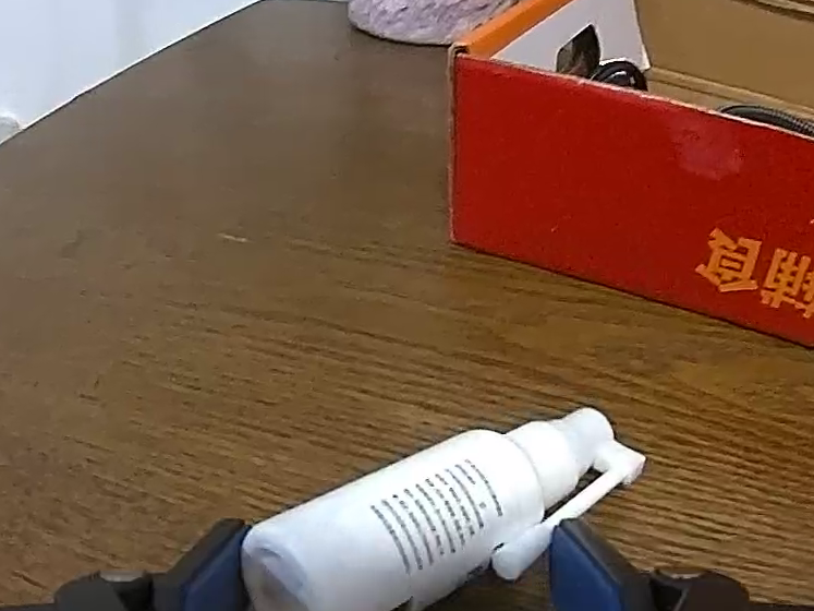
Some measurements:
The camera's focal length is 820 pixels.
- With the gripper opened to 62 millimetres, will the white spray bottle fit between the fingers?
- yes
